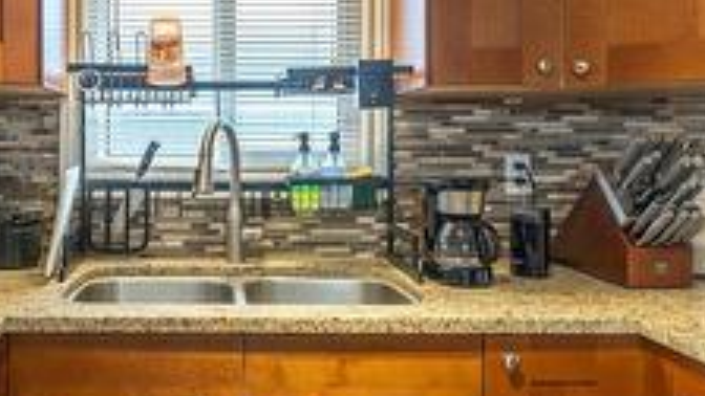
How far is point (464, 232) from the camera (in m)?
1.900
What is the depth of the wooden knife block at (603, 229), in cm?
185.6
